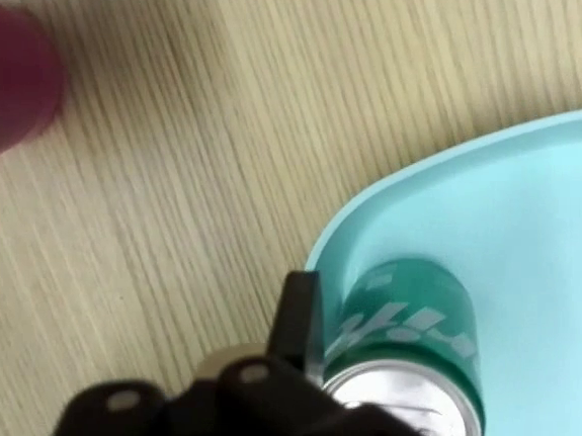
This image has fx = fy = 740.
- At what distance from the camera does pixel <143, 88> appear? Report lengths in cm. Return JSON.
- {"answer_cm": 31.5}
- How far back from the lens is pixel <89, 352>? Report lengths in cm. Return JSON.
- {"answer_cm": 34.2}
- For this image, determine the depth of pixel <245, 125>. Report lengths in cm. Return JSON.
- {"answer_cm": 31.3}
